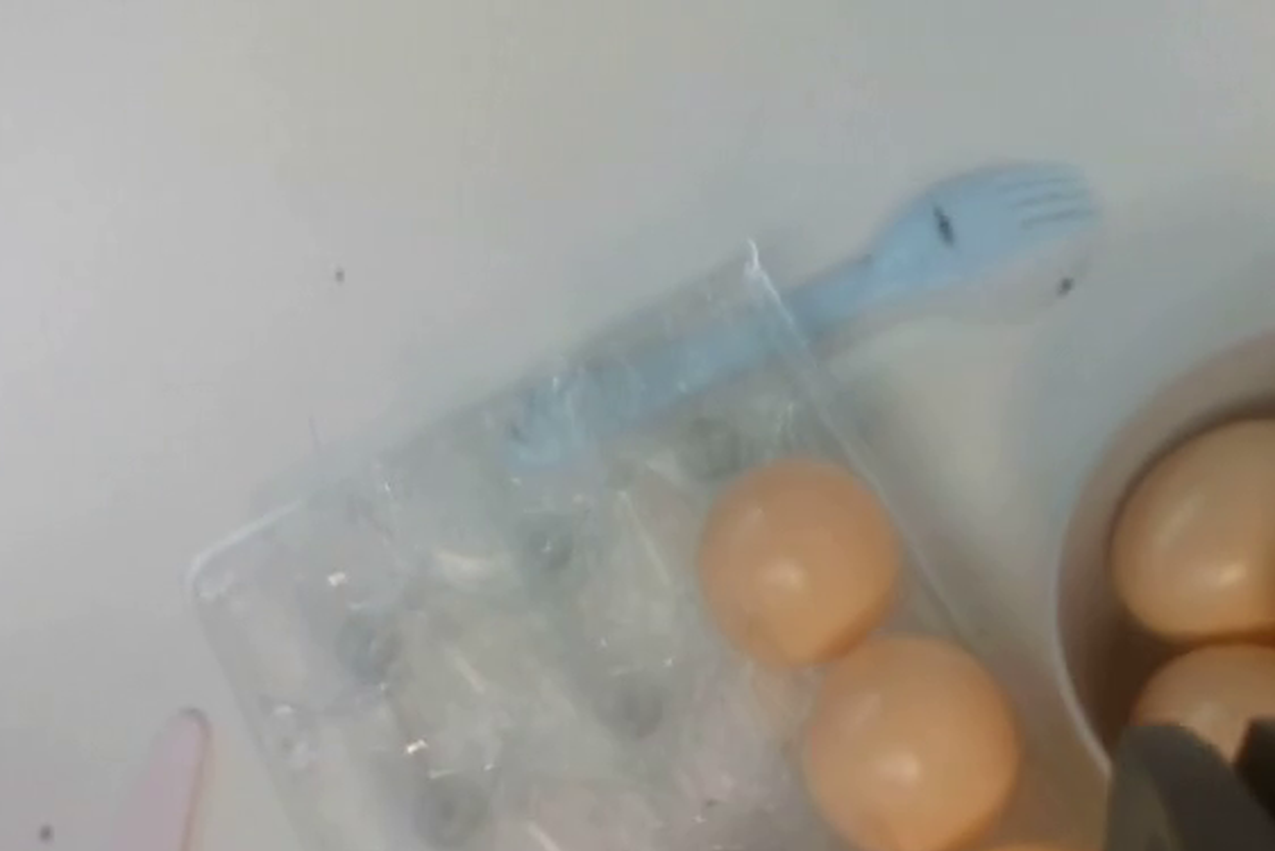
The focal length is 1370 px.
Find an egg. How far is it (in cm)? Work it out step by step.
Position in the image: (801, 543)
Endpoints: (709, 605), (888, 516)
Size in the image = √((888 − 709)² + (605 − 516)²) = 200 px
Physical size ≈ 4.5 cm
Depth = focal length × physical size / size in the image = 1370 × 4.5 / 200 = 30.8 cm
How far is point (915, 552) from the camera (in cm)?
32.7
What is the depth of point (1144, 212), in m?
0.345
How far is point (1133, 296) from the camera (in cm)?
33.7
